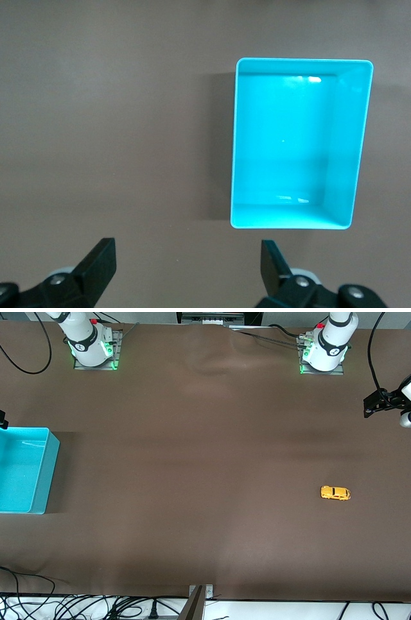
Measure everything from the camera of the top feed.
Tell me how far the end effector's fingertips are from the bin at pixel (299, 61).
The fingertips are 40 cm from the bin at pixel (299, 61).

